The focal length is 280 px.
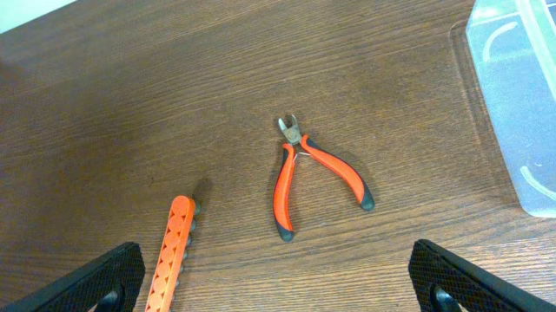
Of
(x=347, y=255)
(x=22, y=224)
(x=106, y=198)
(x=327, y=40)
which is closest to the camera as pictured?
(x=347, y=255)

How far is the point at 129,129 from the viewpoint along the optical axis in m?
0.33

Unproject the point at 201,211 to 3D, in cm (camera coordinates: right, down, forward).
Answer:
(-7.4, 5.3, 27.0)

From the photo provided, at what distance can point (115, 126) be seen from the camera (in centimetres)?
33.6

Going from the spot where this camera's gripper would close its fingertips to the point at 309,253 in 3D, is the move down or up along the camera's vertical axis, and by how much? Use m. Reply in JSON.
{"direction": "down", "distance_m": 0.045}

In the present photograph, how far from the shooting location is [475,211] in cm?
20.2

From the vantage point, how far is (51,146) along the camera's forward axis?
1.192 feet

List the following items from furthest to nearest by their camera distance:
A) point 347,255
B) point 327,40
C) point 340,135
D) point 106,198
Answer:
point 106,198 > point 327,40 > point 340,135 > point 347,255

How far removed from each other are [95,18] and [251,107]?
31.3cm

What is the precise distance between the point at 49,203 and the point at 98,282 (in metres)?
0.35

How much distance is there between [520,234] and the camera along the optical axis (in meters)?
0.19

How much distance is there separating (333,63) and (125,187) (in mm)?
254

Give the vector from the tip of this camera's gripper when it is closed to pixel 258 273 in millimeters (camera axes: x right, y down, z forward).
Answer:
(-16, 65, 143)

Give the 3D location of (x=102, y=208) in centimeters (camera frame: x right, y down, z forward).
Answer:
(-19.4, 5.7, 30.9)

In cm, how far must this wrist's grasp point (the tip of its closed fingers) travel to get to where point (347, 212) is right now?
14.6

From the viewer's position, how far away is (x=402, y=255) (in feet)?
0.69

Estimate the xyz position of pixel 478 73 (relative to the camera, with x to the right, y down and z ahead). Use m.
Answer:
(0.161, -0.068, 0.225)

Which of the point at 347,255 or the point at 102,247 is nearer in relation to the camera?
the point at 347,255

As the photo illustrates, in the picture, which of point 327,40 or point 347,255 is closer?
point 347,255

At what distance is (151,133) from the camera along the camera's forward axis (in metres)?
0.32

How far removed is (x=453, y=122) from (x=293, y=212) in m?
0.15

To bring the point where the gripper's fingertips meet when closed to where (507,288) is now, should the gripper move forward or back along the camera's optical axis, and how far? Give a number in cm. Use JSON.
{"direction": "back", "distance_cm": 3.3}

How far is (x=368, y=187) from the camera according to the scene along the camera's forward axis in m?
0.23

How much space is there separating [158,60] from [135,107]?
0.07m

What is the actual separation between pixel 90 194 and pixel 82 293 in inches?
11.97

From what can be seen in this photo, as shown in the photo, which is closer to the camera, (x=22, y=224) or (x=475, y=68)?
(x=475, y=68)

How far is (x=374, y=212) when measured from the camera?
223 mm
